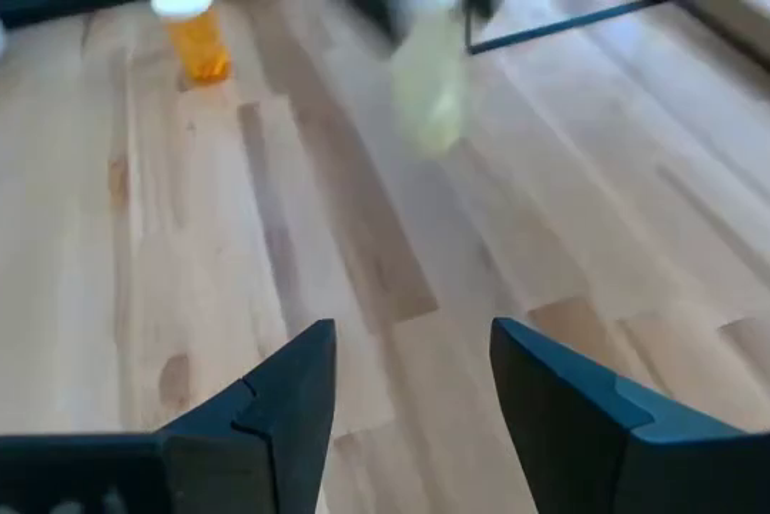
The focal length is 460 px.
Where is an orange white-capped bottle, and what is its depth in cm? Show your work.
Pixel: (204, 52)
Edge pixels: (174, 44), (219, 31)
Apparent size = √((219 - 174)² + (44 - 31)²) = 47 px
Actual size ≈ 3.8 cm
Depth = focal length × actual size / apparent size = 460 × 3.8 / 47 = 37.2 cm
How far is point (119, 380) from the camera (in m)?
0.255
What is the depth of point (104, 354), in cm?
26.4
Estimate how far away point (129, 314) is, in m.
0.278
